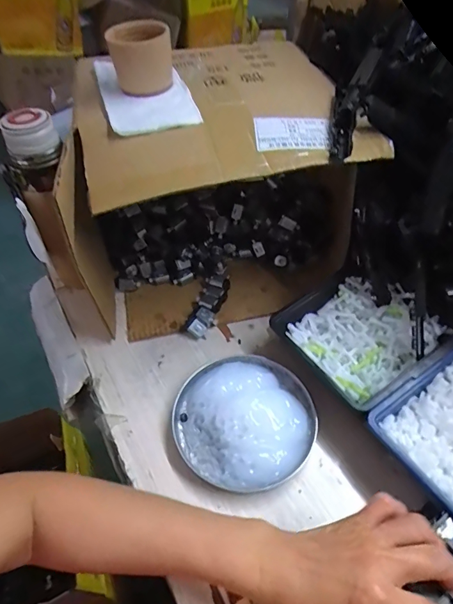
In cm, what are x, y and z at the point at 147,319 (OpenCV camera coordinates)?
(-10.3, 2.3, 52.0)

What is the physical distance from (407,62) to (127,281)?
16.61 inches

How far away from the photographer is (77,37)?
165.4cm

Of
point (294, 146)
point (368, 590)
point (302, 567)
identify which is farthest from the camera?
point (294, 146)

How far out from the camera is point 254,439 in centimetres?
39.1

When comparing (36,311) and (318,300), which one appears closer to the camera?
(318,300)

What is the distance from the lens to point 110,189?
1.175ft

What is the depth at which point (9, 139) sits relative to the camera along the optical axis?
419 millimetres

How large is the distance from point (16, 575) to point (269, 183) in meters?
0.800

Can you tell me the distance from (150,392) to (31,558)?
19.0 centimetres

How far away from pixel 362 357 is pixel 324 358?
0.137ft

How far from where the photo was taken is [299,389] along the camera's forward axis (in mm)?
438

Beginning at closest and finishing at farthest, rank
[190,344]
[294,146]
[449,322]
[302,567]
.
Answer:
[302,567], [294,146], [449,322], [190,344]

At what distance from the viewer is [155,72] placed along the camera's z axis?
41.8cm

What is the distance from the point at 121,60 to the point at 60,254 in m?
0.247

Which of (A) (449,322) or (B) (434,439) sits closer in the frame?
(B) (434,439)

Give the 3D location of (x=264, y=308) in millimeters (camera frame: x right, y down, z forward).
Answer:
(52, 8, 546)

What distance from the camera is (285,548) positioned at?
275 mm

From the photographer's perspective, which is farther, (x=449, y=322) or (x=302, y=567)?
(x=449, y=322)

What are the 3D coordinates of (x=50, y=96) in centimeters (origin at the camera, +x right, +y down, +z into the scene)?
(-75.0, -87.9, 170.4)

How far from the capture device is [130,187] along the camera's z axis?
35.7cm

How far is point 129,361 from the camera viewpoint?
48.1 centimetres

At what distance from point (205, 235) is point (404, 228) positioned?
271mm
